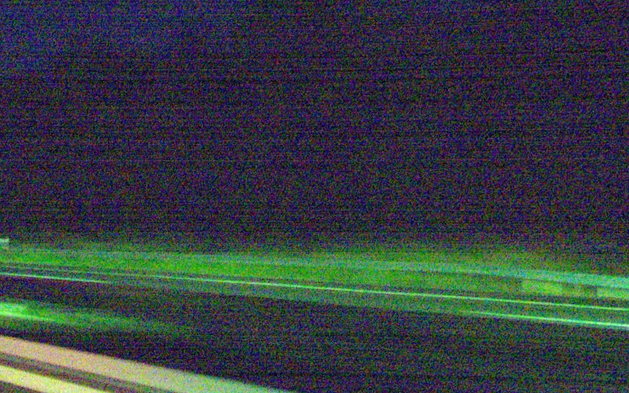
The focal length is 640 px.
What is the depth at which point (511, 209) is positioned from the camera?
85.7ft

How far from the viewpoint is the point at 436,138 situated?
27.0m

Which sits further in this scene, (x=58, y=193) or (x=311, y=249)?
(x=58, y=193)

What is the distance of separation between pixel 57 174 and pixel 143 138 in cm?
813

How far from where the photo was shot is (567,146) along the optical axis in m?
25.6

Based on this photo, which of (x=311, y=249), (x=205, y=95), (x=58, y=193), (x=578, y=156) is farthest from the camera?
(x=58, y=193)

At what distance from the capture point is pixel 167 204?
35.5 meters

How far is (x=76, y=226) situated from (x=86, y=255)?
310 inches

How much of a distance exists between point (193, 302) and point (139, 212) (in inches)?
944

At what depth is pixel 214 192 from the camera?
34.1 metres

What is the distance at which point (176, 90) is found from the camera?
36931 millimetres

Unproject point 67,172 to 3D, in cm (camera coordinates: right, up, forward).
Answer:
(-1690, 165, 4223)

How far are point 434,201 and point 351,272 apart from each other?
533 centimetres

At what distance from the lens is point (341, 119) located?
98.4 ft

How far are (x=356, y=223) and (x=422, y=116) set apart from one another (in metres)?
5.19

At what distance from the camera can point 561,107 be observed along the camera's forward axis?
25649mm

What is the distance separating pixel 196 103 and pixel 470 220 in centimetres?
1732

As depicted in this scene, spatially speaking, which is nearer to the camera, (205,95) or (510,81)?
(510,81)

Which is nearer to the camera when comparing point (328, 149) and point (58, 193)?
point (328, 149)

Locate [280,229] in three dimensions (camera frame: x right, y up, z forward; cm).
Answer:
(-166, -154, 3070)

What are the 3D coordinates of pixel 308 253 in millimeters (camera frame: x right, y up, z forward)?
(-342, -2465, 29186)

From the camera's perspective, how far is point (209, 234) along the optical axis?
33247 millimetres

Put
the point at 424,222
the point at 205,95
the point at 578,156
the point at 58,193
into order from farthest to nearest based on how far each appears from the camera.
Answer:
1. the point at 58,193
2. the point at 205,95
3. the point at 424,222
4. the point at 578,156
